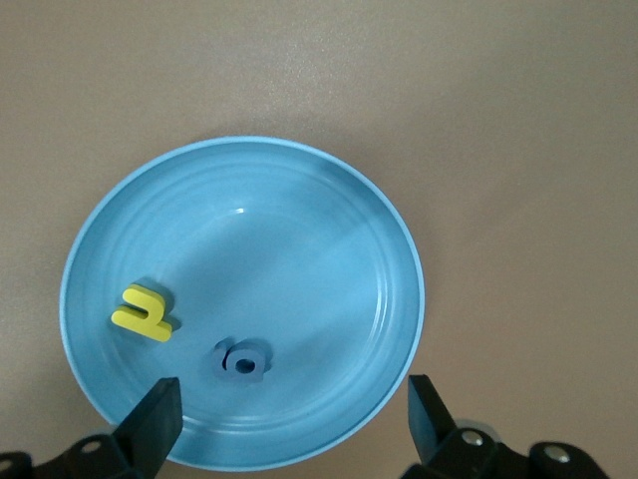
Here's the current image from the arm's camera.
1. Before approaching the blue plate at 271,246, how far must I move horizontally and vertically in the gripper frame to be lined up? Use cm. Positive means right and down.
[-1.8, -4.9]
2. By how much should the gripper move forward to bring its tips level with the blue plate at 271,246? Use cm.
7.0
